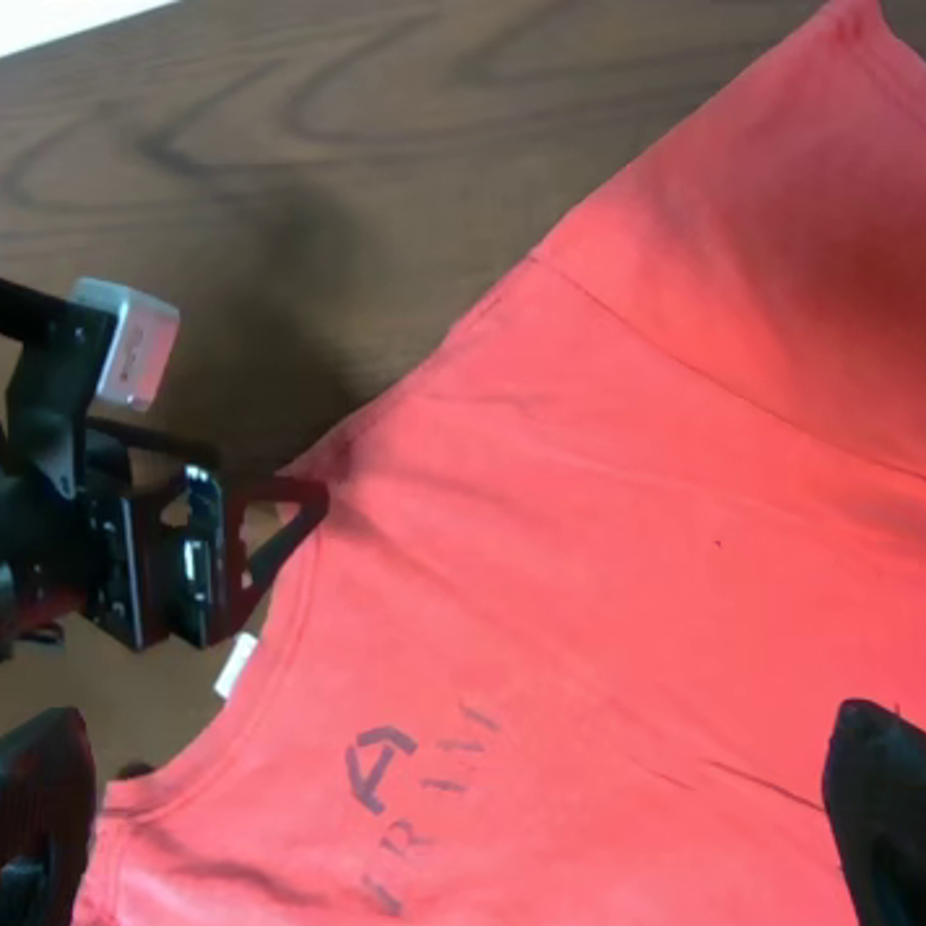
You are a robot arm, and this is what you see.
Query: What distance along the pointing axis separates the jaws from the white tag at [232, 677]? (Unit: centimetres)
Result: 26.3
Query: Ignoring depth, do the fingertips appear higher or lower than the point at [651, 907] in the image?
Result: higher
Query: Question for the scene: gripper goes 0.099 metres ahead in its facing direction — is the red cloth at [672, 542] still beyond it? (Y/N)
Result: Y
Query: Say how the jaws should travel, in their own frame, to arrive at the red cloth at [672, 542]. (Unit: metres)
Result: right 0.093; down 0.110; forward 0.246
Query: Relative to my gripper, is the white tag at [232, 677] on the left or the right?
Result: left
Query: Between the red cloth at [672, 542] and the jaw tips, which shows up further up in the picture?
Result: the red cloth at [672, 542]
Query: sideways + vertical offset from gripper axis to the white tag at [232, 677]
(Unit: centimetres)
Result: left 11.1; down 19.7
